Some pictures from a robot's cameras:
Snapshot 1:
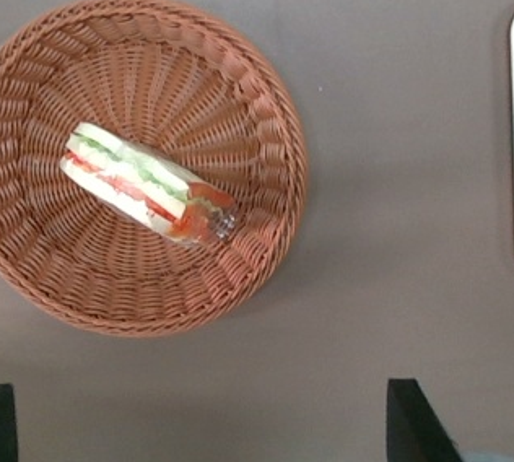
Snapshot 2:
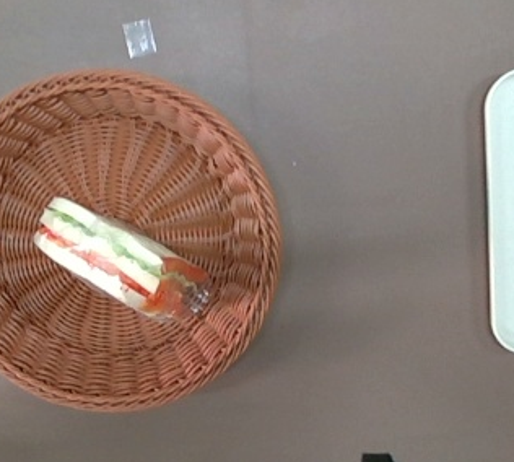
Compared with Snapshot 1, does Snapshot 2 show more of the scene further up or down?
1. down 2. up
2
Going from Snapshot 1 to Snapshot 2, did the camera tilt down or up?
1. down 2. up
2
